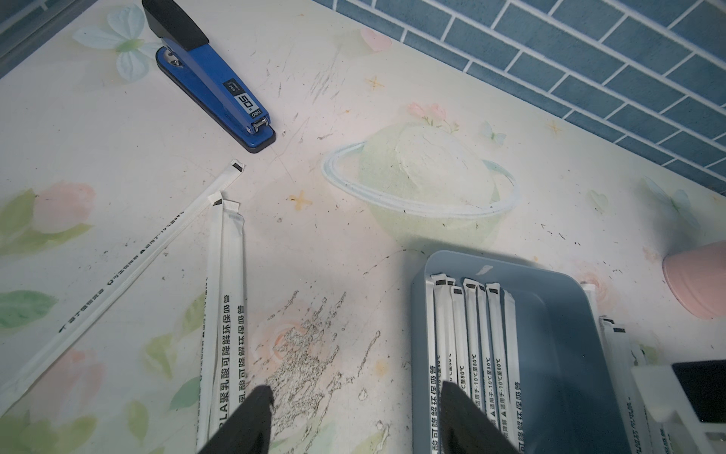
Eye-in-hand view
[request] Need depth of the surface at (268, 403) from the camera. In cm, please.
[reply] About 8.7 cm
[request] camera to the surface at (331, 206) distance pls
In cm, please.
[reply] About 27.0 cm
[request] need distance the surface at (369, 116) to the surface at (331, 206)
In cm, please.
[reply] About 14.4 cm
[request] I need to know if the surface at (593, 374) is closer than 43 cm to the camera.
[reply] Yes
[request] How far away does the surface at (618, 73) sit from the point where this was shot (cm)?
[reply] About 41.2 cm
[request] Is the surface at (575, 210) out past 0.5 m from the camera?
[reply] No
